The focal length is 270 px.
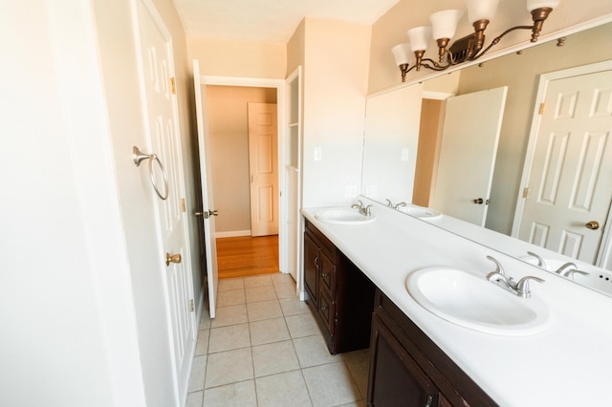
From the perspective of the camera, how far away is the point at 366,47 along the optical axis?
7.09 feet

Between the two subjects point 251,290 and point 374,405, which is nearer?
point 374,405

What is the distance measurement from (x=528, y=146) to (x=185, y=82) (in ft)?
7.29

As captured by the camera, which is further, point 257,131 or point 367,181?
point 257,131

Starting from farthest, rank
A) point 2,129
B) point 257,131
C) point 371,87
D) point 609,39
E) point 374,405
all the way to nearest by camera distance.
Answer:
point 257,131, point 371,87, point 374,405, point 609,39, point 2,129

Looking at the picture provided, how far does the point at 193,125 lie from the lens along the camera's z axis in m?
2.43

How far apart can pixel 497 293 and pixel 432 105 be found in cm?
110

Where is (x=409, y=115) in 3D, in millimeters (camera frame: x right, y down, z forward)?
(726, -619, 1919)

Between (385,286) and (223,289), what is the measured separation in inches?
78.8

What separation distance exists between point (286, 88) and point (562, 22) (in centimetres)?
201

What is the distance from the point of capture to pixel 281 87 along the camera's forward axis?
8.49 feet

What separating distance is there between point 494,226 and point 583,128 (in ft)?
1.61

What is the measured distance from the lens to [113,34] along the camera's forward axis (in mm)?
821

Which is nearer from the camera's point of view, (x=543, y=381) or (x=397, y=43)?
(x=543, y=381)

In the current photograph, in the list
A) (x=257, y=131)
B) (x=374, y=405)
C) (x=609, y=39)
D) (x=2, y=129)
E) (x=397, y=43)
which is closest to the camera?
(x=2, y=129)

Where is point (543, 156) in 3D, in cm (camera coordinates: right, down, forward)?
(92, -18, 107)

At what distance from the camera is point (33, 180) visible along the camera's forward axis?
692 millimetres

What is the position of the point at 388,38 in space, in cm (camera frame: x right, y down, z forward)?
(58, -116, 193)

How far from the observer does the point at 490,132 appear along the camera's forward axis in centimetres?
130

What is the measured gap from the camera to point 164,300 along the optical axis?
4.13 feet

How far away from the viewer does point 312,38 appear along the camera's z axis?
80.5 inches

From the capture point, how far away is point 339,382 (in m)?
1.68

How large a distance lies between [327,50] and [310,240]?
148cm
